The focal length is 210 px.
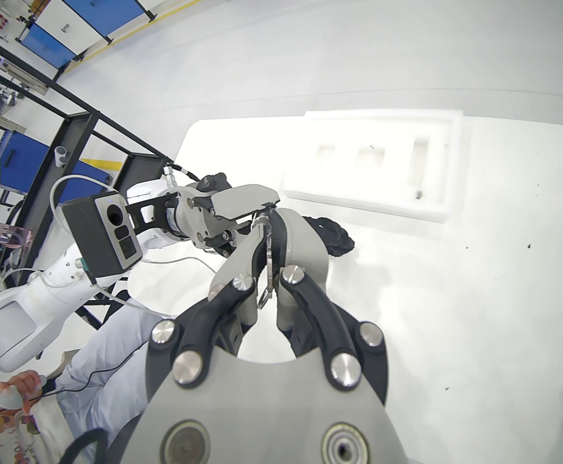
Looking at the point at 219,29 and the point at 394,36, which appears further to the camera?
the point at 219,29

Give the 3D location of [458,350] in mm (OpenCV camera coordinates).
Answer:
(281, 194, 300)

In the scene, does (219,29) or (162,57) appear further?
(162,57)

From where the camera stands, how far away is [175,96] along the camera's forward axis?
1.904m

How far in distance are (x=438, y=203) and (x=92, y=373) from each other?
0.999 meters

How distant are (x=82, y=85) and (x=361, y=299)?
501.6cm

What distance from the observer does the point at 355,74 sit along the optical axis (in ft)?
4.006

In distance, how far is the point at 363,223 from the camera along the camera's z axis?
1.348 feet

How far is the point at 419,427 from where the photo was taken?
291 mm

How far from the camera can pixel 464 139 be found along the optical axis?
0.372 meters

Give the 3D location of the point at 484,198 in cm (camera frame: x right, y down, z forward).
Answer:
(36.1, -4.7, 33.9)

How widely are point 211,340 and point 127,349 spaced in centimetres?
80.7

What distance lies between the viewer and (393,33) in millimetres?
1199

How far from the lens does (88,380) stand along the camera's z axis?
23.05 inches

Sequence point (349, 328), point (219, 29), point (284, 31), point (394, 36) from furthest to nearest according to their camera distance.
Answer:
point (219, 29)
point (284, 31)
point (394, 36)
point (349, 328)

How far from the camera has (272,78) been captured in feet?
4.814

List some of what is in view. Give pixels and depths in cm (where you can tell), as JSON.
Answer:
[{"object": "wire ring", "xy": [264, 300]}, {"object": "white foam tray", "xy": [373, 189], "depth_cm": 39.1}]

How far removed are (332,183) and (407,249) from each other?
7.29 inches
